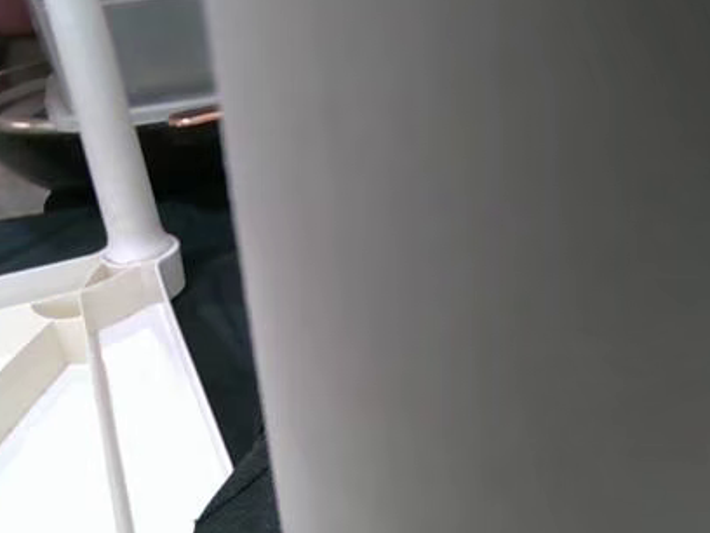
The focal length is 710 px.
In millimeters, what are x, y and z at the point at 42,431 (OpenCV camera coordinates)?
(-158, 84, 371)

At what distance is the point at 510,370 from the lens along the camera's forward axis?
1.83 inches

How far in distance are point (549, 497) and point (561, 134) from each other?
2.6cm

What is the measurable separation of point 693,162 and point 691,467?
2.2 centimetres

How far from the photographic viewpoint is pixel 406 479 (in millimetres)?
53

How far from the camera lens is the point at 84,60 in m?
0.425

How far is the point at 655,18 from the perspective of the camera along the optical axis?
3.8 centimetres

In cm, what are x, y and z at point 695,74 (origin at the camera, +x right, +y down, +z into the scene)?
(1.9, -1.1, 3.8)

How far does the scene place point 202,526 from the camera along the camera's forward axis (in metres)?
0.072

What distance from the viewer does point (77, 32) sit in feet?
1.369

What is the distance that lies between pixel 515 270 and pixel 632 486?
0.062 feet

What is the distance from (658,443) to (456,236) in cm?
2.0

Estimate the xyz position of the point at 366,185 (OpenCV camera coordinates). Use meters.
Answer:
(0.001, -0.005, 0.046)

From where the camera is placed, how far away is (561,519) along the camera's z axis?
0.051 meters

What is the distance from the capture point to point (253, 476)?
3.07 inches

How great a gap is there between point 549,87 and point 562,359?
0.058ft

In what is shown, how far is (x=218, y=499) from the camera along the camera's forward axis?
76 millimetres

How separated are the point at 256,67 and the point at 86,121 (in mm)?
427
